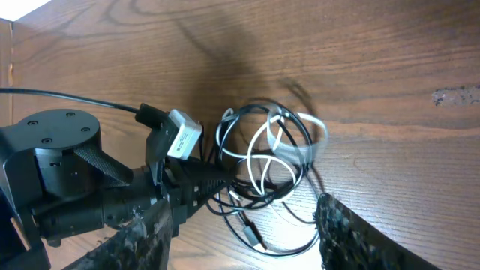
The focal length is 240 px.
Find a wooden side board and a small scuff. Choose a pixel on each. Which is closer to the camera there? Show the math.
Wooden side board: pixel (189, 55), depth ~ 39.1 cm
Small scuff: pixel (462, 96), depth ~ 22.4 cm
Comparison: 22.4 < 39.1
Answer: small scuff
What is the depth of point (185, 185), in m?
0.256
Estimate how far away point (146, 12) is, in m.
0.442
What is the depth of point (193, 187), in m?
0.271
